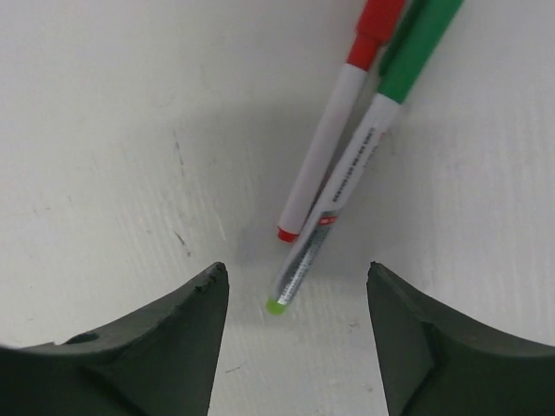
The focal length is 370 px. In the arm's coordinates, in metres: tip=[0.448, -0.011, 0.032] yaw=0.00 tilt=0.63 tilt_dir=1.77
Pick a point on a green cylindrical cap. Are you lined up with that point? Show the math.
Green cylindrical cap: pixel (428, 18)
Where the gripper would land if lowered vertically: (300, 265)
Error right in the image ≈ 0.044 m
Error up in the image ≈ 0.091 m
Image right, in the arm's axes = (cos(yaw), sin(yaw)) = (cos(0.00), sin(0.00)) = (1.000, 0.000)
Image up, in the arm's axes = (-sin(yaw), cos(yaw)) = (0.000, 1.000)
Move = error right · image right + error up · image up = 0.044 · (1.000, 0.000) + 0.091 · (0.000, 1.000) = (0.044, 0.091) m
Target = tip + move = (0.448, -0.011) + (0.044, 0.091) = (0.492, 0.080) m
Distance to move = √(0.044² + 0.091²) = 0.101 m
Lined up (within 0.02 m)? 0.101 ≥ 0.02, so no
